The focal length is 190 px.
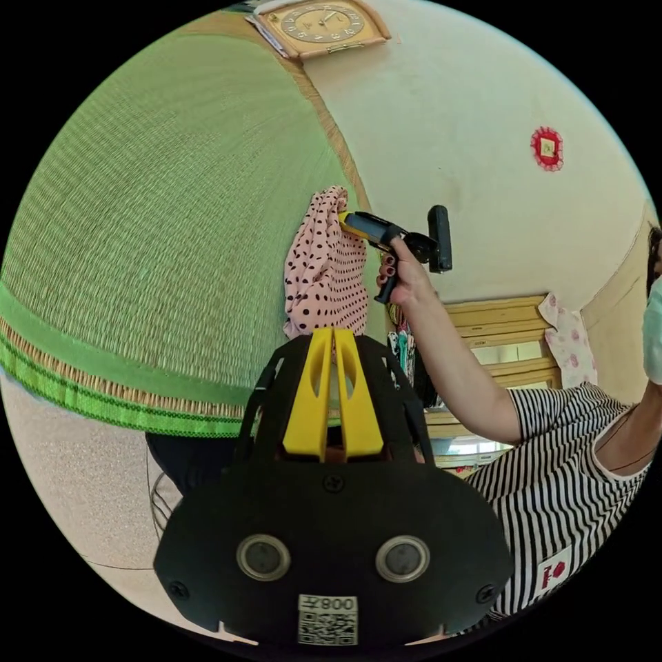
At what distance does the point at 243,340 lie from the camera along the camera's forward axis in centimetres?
17.4

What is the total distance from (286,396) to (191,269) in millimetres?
129

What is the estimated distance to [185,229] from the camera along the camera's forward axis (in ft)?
0.375

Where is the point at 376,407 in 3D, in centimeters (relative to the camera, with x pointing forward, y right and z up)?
(7.5, 1.8, -2.9)

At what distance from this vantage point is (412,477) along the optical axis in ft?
0.154

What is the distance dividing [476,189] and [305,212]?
1.042m

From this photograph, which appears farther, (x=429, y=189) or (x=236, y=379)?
(x=429, y=189)

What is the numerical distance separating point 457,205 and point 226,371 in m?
1.259

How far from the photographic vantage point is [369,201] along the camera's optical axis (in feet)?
2.861

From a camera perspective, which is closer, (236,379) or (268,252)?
(236,379)

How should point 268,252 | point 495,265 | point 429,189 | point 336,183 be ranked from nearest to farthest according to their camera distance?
point 268,252 < point 336,183 < point 429,189 < point 495,265

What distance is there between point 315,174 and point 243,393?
16.25 inches

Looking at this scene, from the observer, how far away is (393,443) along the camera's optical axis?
6.2cm

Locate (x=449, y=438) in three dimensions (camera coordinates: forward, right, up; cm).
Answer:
(137.1, 100.4, -86.6)

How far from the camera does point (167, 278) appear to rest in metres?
0.105

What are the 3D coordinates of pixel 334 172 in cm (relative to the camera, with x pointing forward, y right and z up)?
(40.9, 0.1, 44.4)

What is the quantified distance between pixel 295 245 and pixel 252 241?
7.7cm

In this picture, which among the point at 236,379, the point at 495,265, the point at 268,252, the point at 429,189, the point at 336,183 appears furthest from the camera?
the point at 495,265

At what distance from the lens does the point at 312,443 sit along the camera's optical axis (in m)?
0.063

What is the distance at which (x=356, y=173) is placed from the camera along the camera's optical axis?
0.660 m

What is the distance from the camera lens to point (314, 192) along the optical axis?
30.7cm

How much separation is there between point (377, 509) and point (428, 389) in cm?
127.2

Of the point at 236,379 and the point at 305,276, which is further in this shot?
the point at 305,276
